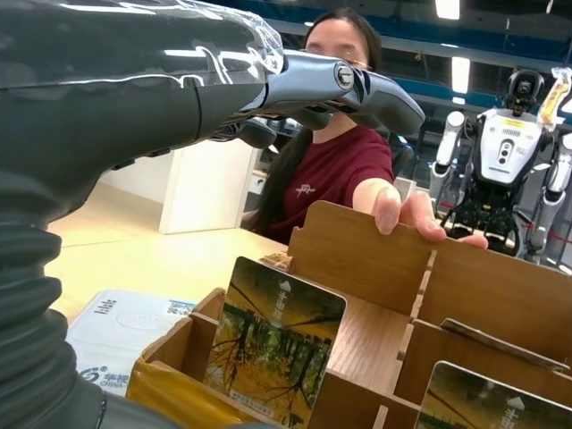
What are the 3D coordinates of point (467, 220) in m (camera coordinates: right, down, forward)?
(0.900, 0.029, 1.833)

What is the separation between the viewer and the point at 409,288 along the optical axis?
0.246 meters

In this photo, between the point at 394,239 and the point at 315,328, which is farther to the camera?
the point at 394,239

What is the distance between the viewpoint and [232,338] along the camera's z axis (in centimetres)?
15.8

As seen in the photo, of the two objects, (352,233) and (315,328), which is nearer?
(315,328)

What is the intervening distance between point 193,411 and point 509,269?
18.8 centimetres

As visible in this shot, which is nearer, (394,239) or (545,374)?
(545,374)

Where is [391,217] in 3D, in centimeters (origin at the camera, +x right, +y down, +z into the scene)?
(6.7, 0.2, 24.0)

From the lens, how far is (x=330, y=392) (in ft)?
0.481

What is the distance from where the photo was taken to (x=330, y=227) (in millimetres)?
266

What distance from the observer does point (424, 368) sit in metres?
0.174

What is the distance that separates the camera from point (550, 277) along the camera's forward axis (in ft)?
0.689

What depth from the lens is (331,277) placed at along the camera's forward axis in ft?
0.884

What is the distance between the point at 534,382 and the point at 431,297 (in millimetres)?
88

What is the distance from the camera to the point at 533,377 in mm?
155

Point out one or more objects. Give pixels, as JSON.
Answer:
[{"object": "reader", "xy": [131, 327]}, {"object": "box", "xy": [509, 294]}]

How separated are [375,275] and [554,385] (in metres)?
0.120
